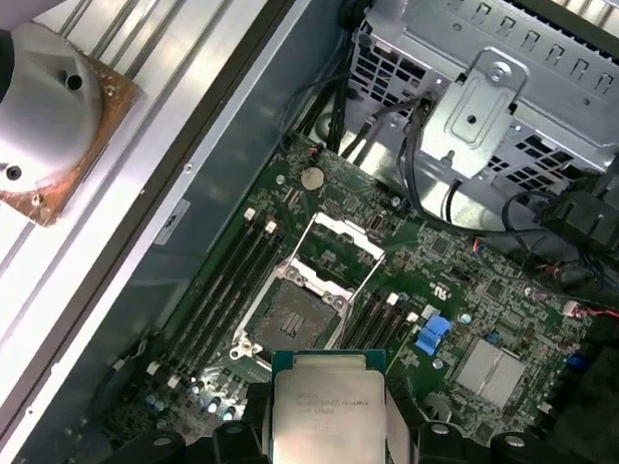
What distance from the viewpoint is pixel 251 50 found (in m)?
0.198

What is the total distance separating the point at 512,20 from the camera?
0.893 feet

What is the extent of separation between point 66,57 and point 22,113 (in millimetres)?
75

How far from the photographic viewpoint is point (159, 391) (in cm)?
32.7

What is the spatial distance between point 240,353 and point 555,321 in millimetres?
266

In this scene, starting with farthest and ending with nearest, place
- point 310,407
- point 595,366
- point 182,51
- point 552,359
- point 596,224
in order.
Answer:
point 182,51 > point 552,359 > point 595,366 > point 596,224 > point 310,407

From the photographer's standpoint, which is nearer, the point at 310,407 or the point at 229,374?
the point at 310,407

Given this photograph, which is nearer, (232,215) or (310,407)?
(310,407)

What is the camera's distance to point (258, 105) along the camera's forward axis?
0.240 m

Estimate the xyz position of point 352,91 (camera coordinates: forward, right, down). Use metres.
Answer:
(0.364, 0.039, -0.128)

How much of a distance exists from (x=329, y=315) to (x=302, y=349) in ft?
0.118

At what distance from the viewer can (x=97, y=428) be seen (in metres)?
0.285

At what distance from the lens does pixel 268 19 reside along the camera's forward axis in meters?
0.200

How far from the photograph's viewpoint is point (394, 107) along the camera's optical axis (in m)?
0.344

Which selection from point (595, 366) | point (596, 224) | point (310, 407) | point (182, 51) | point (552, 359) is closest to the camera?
point (310, 407)

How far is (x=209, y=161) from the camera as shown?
203 millimetres

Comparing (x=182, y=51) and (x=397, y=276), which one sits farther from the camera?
(x=182, y=51)

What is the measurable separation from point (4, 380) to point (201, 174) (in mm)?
308

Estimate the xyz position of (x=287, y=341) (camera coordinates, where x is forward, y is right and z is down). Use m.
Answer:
(0.329, -0.018, 0.091)

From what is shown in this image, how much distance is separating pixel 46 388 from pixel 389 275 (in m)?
0.249

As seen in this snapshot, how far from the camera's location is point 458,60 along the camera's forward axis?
271mm

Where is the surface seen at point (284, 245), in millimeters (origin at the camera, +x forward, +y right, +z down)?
(340, -21, 11)

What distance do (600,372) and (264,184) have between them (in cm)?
29.8
